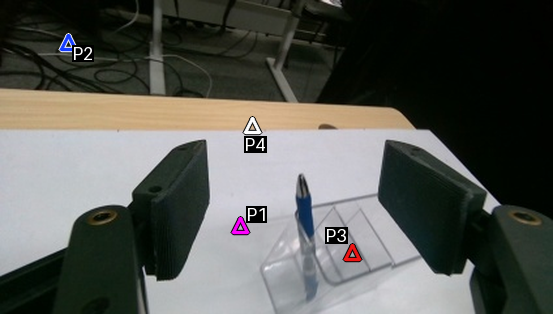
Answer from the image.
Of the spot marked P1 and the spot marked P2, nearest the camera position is the spot marked P1.
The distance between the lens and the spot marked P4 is 46.4 centimeters.
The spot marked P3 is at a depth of 26.0 centimeters.
